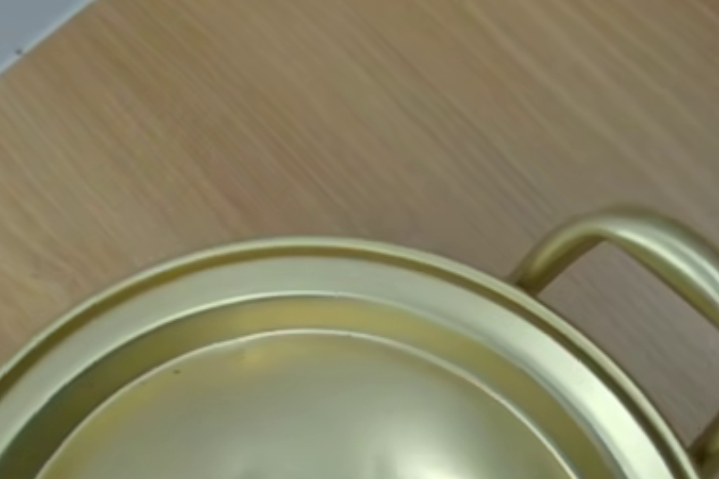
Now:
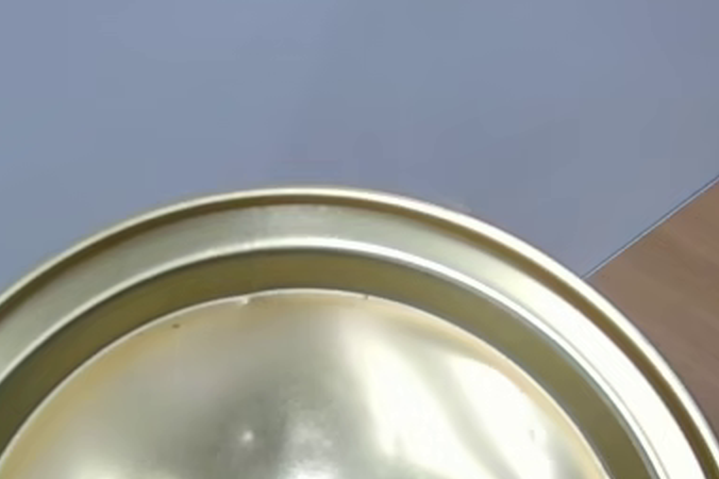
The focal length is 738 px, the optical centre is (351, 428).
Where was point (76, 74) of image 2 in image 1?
out of view
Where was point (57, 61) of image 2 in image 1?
out of view
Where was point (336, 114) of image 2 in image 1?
out of view
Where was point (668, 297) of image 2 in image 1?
out of view
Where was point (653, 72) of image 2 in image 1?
out of view
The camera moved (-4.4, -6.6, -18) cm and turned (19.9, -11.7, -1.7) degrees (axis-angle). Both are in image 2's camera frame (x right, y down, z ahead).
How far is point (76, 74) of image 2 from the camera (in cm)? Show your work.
In image 1: out of view, so can't triangulate
Depth by eye ≈ 26.0 cm
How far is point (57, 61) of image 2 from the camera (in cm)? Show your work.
In image 1: out of view, so can't triangulate
Depth by eye ≈ 25.4 cm
